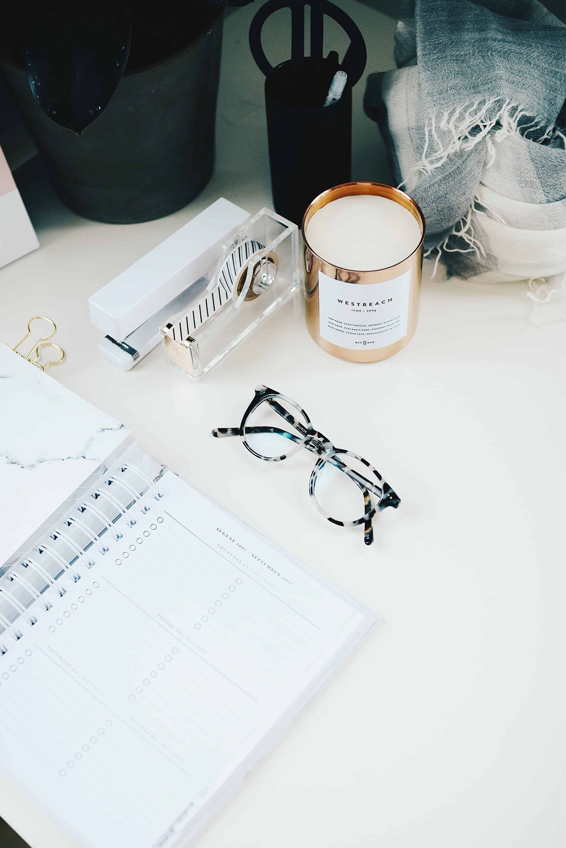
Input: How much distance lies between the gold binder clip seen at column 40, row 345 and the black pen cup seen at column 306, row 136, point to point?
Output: Roughly 27.2 cm.
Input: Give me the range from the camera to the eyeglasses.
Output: Around 90.0 cm.
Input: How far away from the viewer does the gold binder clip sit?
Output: 97.8 cm, roughly.
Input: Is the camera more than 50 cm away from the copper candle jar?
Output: yes
